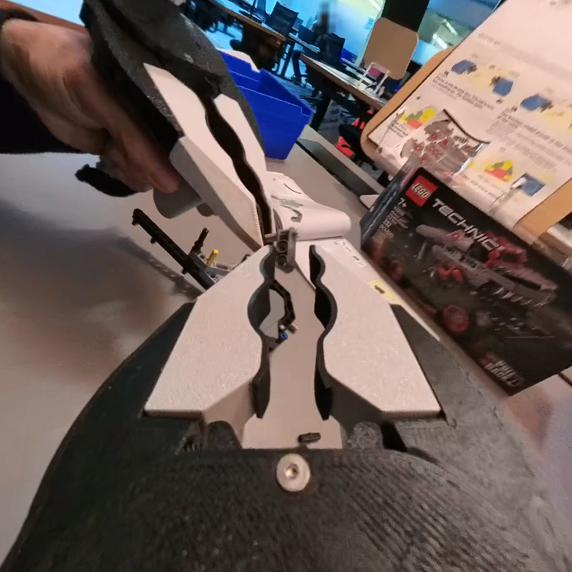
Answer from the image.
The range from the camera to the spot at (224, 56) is 546 mm.
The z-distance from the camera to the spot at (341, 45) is 3892 mm.
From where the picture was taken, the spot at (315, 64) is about 1954 mm away.
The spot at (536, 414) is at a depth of 335 mm.
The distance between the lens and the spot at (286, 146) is 539 mm.
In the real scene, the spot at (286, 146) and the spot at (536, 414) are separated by 549 mm, point to point.
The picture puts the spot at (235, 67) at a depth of 566 mm.
